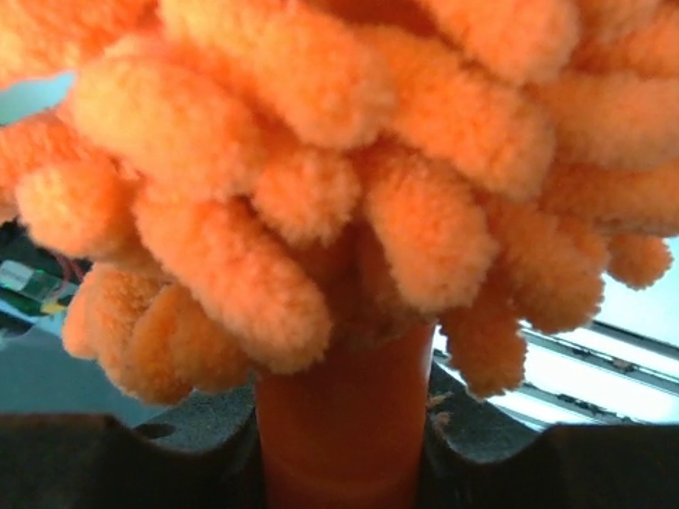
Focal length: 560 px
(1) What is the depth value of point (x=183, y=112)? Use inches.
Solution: 2.0
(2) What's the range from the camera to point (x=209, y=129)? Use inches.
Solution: 2.0
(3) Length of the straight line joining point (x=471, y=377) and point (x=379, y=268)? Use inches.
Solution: 0.8
